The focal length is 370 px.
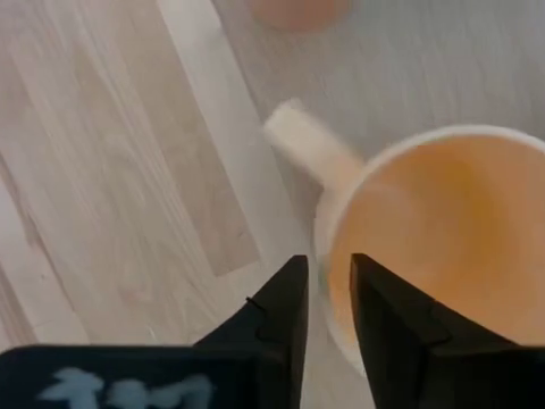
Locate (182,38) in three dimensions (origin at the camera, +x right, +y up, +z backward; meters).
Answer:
(-0.080, 0.148, -0.330)

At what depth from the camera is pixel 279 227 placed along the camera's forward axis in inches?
13.57

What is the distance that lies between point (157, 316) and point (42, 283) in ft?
0.376

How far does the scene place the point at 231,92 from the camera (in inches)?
13.13

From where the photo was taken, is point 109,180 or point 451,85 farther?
point 109,180

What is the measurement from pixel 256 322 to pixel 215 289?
0.300 meters

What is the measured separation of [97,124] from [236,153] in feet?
0.429

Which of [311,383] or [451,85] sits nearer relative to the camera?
[451,85]

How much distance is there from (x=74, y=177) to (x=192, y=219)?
0.381ft

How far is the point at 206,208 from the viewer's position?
34.6 cm

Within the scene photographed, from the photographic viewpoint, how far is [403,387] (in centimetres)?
6.5

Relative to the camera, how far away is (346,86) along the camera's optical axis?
0.327 meters

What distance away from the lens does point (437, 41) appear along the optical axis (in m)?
0.319

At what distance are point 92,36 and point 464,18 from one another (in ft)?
1.093

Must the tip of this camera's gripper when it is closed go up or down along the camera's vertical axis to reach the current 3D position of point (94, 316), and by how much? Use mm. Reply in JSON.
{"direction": "down", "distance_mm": 90}

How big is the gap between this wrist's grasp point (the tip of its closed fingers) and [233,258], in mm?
250

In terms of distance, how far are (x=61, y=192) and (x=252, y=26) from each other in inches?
9.17

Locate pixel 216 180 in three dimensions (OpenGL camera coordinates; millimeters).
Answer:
(-51, 23, -343)

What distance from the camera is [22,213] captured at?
0.356m

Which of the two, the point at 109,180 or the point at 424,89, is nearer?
the point at 424,89

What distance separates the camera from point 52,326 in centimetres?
36.7

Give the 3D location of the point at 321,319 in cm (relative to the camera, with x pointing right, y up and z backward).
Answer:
(4.8, -11.2, -35.3)

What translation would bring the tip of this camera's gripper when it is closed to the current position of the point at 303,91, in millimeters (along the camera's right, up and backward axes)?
(12, 121, -222)

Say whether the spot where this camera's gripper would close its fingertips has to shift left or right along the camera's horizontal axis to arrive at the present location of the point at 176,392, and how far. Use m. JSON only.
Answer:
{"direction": "left", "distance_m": 0.026}

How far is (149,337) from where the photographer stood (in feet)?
1.192
